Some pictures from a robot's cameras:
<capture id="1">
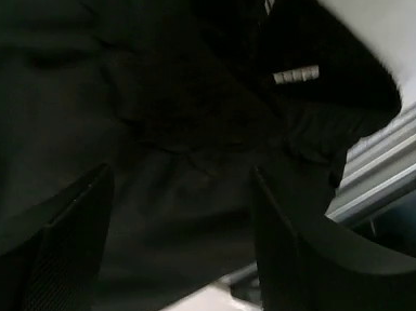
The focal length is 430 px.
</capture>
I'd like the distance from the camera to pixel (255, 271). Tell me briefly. The distance from the camera to pixel (255, 271) is 36.1 centimeters.
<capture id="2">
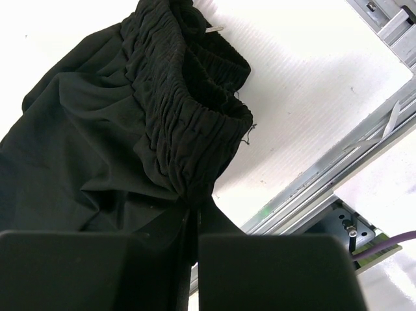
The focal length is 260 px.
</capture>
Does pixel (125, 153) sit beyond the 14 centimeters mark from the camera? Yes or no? yes
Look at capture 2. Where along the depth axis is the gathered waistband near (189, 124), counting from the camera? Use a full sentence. Looking through the camera, the gathered waistband near (189, 124) is about 12.6 centimeters away.
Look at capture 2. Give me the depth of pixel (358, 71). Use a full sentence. Relative to the camera, pixel (358, 71) sits at a depth of 22.6 centimeters.
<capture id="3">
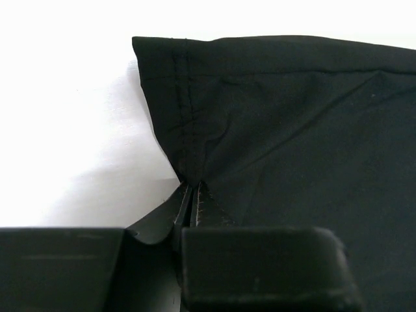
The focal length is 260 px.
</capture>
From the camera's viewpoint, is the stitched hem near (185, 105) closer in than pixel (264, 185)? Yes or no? yes
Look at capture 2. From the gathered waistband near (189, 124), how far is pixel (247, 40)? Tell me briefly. The gathered waistband near (189, 124) and pixel (247, 40) are 13.6 centimeters apart.
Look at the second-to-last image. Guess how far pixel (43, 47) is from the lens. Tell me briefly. Pixel (43, 47) is at a depth of 23.6 centimeters.
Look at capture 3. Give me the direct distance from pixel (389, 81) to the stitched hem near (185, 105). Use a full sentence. The direct distance between pixel (389, 81) and the stitched hem near (185, 105) works out to 13.3 centimeters.
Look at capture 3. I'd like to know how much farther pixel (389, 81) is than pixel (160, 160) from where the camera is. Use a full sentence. Pixel (389, 81) is more remote from the camera than pixel (160, 160) by 2.5 centimeters.
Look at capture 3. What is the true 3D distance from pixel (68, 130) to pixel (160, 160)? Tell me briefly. The straight-line distance between pixel (68, 130) and pixel (160, 160) is 4.7 centimeters.
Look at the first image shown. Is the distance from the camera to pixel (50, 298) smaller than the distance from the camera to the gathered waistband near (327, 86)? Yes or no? yes
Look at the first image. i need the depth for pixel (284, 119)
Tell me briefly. The depth at pixel (284, 119) is 18.9 centimeters.
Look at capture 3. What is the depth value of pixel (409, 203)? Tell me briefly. Looking through the camera, pixel (409, 203) is about 19.5 centimeters away.
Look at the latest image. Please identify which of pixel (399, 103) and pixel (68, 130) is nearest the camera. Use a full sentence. Between pixel (68, 130) and pixel (399, 103), the nearer to the camera turns out to be pixel (68, 130).
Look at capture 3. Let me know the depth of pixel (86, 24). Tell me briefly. Looking through the camera, pixel (86, 24) is about 10.6 centimeters away.
